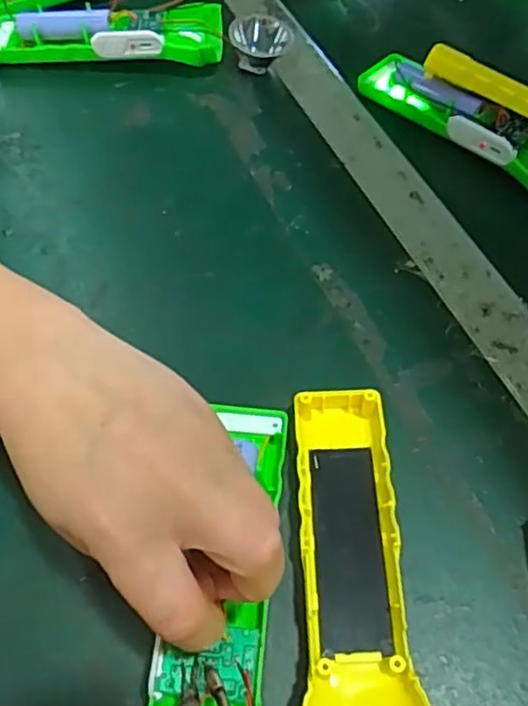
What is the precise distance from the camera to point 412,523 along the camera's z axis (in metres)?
0.309

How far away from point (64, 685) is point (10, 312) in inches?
6.16

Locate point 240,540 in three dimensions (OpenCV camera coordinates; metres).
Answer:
(-0.007, 0.058, 0.208)

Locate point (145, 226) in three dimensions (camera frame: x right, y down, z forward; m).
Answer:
(-0.072, -0.077, 0.400)

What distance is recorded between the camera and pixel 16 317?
25.1cm

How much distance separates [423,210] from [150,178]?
17.4cm

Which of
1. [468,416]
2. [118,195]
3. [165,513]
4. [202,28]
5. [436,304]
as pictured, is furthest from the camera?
[202,28]

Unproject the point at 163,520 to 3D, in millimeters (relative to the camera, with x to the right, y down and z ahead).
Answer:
(-32, 53, 211)

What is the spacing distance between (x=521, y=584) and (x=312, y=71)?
367 mm

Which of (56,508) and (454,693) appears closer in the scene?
(56,508)

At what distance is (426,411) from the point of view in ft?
1.113

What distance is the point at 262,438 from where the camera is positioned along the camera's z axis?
32.1 centimetres

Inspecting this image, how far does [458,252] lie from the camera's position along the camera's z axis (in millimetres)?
391

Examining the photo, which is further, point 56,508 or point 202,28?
point 202,28

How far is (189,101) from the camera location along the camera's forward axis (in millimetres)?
457

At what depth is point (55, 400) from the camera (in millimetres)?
228

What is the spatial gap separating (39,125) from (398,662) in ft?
1.281

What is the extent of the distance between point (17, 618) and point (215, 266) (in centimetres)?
20.5

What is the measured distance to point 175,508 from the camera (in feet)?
0.690

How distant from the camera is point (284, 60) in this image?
47.3 cm

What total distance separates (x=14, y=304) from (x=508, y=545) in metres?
0.240

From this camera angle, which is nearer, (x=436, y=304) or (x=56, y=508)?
(x=56, y=508)

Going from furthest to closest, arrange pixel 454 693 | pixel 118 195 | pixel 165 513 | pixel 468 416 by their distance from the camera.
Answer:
pixel 118 195, pixel 468 416, pixel 454 693, pixel 165 513
